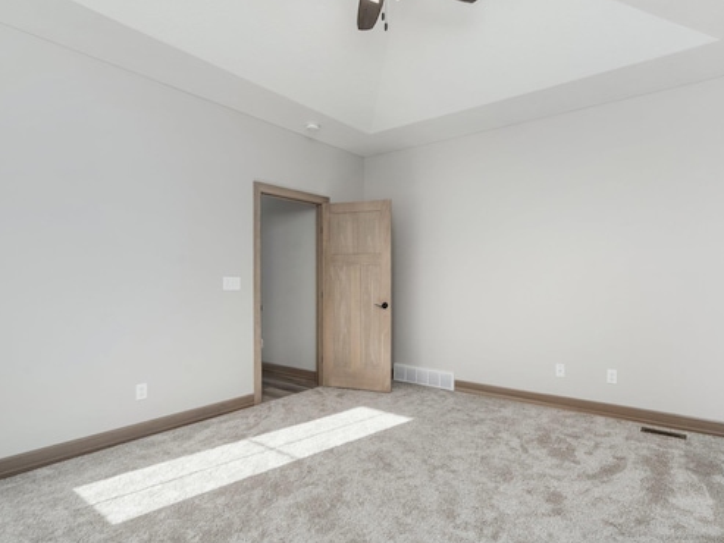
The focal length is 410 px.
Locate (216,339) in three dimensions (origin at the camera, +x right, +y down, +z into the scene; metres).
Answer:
(-1.31, 0.63, 3.82)

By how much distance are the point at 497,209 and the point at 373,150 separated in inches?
70.5

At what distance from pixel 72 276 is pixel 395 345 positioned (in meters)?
3.29

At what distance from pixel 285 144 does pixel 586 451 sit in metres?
3.91

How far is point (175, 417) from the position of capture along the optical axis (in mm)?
3497

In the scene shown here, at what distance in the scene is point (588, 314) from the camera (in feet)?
11.9

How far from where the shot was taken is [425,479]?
8.06 ft

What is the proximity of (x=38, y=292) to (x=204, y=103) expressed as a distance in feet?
6.55

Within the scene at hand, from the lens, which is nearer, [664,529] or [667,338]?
[664,529]

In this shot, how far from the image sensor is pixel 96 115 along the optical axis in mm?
3113

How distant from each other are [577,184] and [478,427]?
242 centimetres

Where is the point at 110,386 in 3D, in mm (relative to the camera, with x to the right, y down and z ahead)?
(-1834, 853, 3150)

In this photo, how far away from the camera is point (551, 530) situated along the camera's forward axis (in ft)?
6.19

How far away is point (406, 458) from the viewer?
2748 millimetres

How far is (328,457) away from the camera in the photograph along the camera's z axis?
9.24ft

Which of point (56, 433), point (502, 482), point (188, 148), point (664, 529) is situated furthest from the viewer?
point (188, 148)

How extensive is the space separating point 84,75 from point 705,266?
4889 mm

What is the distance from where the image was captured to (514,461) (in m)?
2.66

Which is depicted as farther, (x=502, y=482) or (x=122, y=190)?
(x=122, y=190)

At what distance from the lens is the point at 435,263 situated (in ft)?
15.4

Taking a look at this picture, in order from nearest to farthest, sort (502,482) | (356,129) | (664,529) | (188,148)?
(664,529) → (502,482) → (188,148) → (356,129)

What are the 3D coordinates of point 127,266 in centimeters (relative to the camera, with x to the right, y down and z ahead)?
(-177, -4, 325)

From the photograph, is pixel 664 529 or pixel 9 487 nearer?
pixel 664 529
